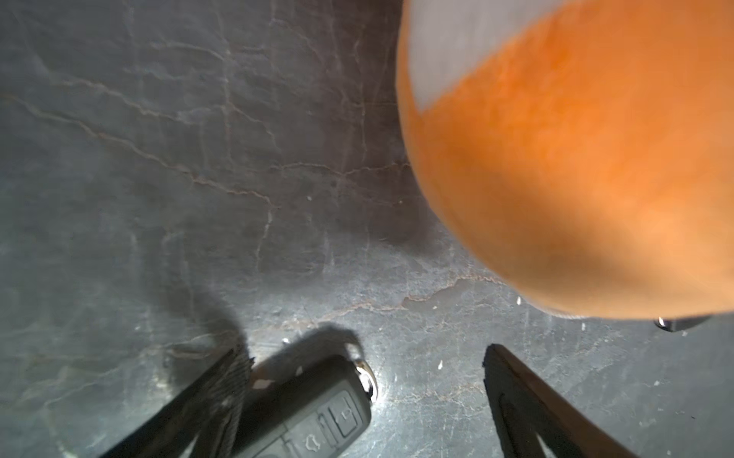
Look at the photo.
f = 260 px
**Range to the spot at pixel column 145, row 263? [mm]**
About 78 millimeters.

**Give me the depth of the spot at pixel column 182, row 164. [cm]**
About 7.8 centimeters.

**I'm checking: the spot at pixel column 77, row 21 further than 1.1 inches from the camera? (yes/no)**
Yes.

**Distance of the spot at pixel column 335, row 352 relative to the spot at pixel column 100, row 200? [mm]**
About 91 millimeters.

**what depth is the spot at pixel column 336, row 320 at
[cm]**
About 10.4 centimeters.

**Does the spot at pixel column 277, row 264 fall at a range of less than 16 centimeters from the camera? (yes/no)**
Yes.

